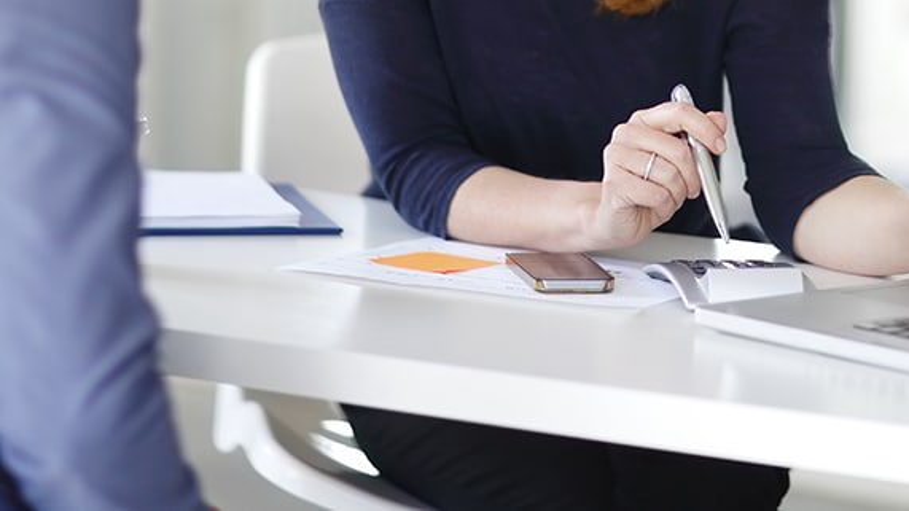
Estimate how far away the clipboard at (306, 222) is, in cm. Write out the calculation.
Endpoints: (139, 230), (343, 230)
Real span ≈ 15.2 cm
Apparent span = 343 − 139 = 204 px
Focal length ≈ 3720 px
Distance from the camera = focal length × real span / apparent span = 3720 × 15.2 / 204 = 277.2 cm
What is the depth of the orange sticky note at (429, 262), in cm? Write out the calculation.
Endpoints: (372, 261), (501, 262)
Real span ≈ 9.3 cm
Apparent span = √((501 − 372)² + (262 − 261)²) = 129 px
Distance from the camera = focal length × real span / apparent span = 3720 × 9.3 / 129 = 268.2 cm
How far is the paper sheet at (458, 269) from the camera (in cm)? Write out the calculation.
Endpoints: (319, 259), (676, 299)
Real span ≈ 25.5 cm
Apparent span = √((676 − 319)² + (299 − 259)²) = 359 px
Distance from the camera = focal length × real span / apparent span = 3720 × 25.5 / 359 = 264.2 cm
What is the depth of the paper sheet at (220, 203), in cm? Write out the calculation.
Endpoints: (140, 211), (300, 212)
Real span ≈ 12.1 cm
Apparent span = √((300 − 140)² + (212 − 211)²) = 160 px
Distance from the camera = focal length × real span / apparent span = 3720 × 12.1 / 160 = 281.3 cm
